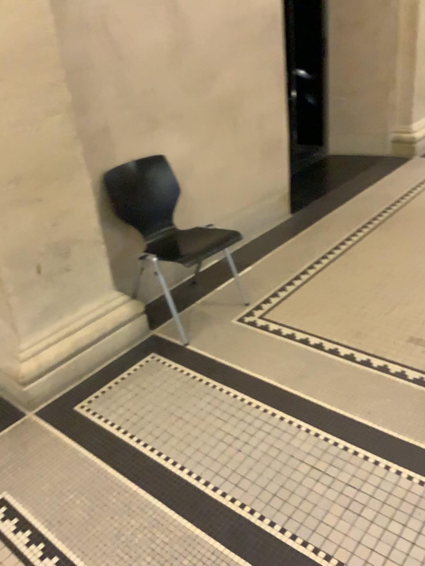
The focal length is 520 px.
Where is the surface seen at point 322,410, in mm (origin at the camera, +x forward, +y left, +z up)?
(2093, -444, -518)

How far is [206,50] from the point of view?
2.94m

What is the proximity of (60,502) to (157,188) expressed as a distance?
64.0 inches

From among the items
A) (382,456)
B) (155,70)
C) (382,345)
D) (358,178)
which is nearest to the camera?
(382,456)

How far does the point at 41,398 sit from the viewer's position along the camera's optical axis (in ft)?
7.62

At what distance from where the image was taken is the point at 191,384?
7.66 ft

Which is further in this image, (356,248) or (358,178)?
(358,178)

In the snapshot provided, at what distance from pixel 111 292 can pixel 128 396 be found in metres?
0.56

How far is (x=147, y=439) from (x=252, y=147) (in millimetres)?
2145

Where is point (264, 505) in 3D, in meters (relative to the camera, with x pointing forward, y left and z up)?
(1.73, -0.17, -0.74)

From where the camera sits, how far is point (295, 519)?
5.46ft

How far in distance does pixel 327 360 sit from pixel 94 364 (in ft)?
3.60

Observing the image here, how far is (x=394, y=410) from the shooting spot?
203cm

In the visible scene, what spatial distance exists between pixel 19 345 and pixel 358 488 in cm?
147

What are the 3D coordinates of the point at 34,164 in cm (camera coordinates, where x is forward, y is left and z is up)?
(212, 73, 48)

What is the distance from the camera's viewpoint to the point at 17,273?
2.17 meters

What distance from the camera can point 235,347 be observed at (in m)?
2.54

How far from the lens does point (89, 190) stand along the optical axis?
2377 millimetres

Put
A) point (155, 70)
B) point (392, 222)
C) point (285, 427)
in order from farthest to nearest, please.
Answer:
point (392, 222) → point (155, 70) → point (285, 427)

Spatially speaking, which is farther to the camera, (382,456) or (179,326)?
(179,326)

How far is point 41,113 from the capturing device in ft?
6.85

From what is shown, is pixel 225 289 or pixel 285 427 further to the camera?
pixel 225 289

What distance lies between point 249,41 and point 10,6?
169 cm
